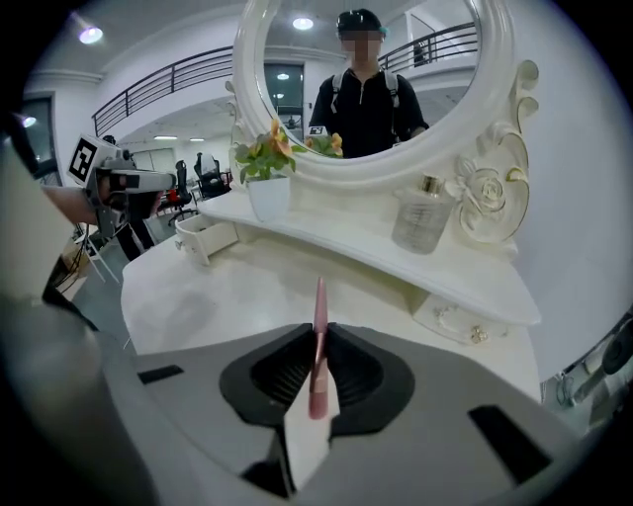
3D dist the surface at <222, 159> to the surface at <388, 332>	499.3 cm
depth order the surface at <414, 218> vs the surface at <227, 294> - farther	the surface at <227, 294>
closer to camera (the surface at <394, 232> vs the surface at <222, 159>)	the surface at <394, 232>
